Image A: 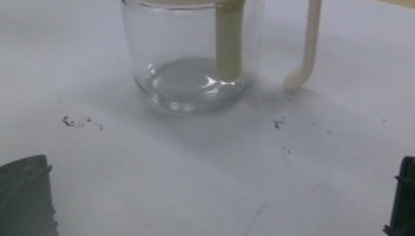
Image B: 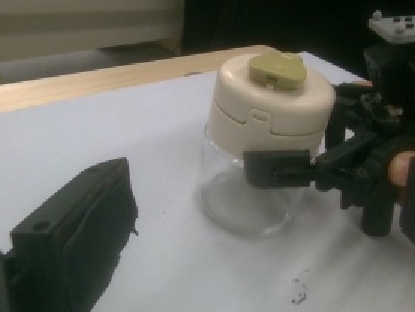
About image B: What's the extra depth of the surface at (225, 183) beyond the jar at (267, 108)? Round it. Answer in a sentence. The distance from the camera to the surface at (225, 183) exceeds that to the jar at (267, 108) by 4 centimeters.
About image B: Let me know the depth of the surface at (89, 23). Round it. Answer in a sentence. Relative to the camera, the surface at (89, 23) sits at a depth of 147 centimeters.
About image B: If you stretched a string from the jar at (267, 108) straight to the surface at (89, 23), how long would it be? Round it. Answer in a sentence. Measured point to point, the jar at (267, 108) and the surface at (89, 23) are 151 centimeters apart.
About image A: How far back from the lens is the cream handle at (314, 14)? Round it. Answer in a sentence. Measured from the camera, the cream handle at (314, 14) is 21 centimeters away.
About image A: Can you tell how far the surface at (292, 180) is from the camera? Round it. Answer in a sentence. The estimated depth of the surface at (292, 180) from the camera is 19 centimeters.
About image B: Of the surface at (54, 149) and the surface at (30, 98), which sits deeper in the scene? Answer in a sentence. Of the two, the surface at (54, 149) and the surface at (30, 98), the farther is the surface at (30, 98).
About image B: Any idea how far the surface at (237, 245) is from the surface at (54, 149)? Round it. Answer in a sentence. The surface at (54, 149) lies at a distance from the surface at (237, 245) of about 18 centimeters.
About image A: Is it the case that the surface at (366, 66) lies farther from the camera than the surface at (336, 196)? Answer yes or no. yes
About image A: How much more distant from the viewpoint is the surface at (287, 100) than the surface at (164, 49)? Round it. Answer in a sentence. Along the viewing axis, the surface at (287, 100) lies beyond the surface at (164, 49) by 3 centimeters.
